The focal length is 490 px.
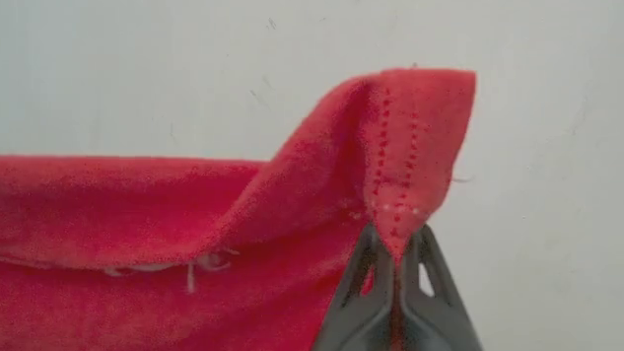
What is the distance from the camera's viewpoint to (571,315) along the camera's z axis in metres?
0.531

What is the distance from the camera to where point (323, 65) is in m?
0.614

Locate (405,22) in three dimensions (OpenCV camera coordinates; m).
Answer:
(0.109, -0.176, 0.562)

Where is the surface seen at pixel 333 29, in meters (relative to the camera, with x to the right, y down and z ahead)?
(0.029, -0.174, 0.600)

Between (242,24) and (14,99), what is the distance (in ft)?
1.391

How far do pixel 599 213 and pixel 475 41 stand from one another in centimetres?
23.9

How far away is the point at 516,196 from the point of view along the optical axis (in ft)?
1.768

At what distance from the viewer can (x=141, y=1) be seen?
27.93 inches

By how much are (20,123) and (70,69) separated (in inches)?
5.73

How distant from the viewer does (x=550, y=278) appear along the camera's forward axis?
0.536m

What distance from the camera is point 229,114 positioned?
684 mm

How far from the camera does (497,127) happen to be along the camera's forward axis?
536mm

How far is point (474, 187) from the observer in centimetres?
55.9

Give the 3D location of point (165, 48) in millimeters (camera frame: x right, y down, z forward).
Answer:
(-189, -167, 707)

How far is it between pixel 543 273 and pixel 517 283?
0.114 feet

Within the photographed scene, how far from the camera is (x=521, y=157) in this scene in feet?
1.735

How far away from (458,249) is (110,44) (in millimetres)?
552

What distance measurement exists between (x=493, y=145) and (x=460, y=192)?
0.068m
